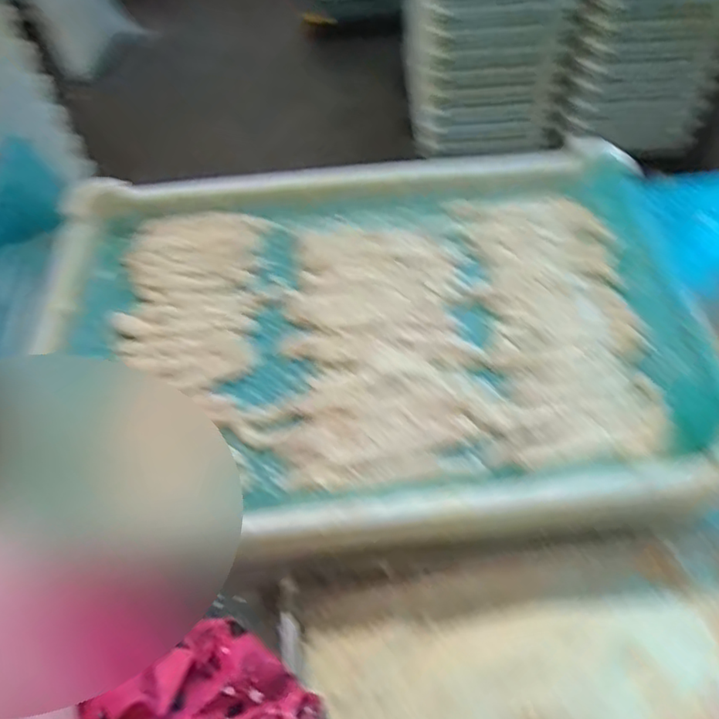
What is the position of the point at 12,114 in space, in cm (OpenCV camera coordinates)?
(-55.9, -39.8, 102.7)

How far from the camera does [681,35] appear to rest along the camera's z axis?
1646 millimetres

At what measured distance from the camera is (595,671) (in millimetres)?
462

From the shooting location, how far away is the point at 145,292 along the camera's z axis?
25.32 inches

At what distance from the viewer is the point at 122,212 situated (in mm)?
669

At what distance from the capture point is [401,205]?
2.245 feet

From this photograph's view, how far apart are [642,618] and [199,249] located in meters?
0.539

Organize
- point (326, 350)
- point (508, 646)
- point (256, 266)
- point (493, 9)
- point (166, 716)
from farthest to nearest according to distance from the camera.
point (493, 9), point (256, 266), point (326, 350), point (508, 646), point (166, 716)

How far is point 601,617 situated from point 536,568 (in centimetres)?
6.0

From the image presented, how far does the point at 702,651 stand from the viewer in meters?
0.467

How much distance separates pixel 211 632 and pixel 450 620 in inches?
8.97

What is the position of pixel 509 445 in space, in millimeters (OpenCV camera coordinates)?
(125, 71, 509)

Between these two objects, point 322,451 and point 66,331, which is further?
point 66,331

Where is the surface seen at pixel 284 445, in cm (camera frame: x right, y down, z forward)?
(-6.1, 7.0, 52.1)

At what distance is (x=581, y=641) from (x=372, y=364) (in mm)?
276

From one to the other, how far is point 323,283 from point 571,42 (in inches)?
59.49

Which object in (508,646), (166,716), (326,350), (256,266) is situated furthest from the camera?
(256,266)

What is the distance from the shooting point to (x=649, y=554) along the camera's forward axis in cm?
51.9

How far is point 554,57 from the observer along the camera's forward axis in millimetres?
1735

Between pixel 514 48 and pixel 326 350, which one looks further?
pixel 514 48

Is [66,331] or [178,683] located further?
[66,331]

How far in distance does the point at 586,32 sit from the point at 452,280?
56.61 inches

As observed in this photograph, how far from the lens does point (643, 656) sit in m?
0.470
